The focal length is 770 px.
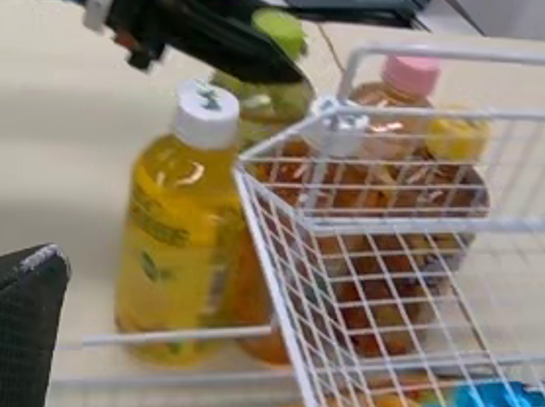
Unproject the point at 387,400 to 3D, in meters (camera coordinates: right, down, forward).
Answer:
(0.045, 0.078, 0.304)

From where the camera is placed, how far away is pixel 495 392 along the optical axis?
0.301 meters

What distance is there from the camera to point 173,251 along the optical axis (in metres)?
0.354

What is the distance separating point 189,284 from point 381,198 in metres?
0.102

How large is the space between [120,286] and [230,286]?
0.059 m

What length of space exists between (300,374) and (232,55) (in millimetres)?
213

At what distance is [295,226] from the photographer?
282mm

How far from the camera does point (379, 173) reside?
37.5 cm

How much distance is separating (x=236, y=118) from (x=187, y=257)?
70mm

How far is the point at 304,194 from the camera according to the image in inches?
11.61

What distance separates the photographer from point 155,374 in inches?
15.85

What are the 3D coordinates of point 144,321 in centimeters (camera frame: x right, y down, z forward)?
(-6.5, 6.0, 39.0)

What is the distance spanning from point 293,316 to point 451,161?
0.566 feet

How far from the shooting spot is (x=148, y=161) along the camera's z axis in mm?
345

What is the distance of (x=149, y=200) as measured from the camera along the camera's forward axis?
344 mm

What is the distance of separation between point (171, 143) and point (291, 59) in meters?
0.085

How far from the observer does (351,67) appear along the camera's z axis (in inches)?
10.10

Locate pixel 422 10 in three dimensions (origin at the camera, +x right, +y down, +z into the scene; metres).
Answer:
(0.229, -0.294, 1.169)
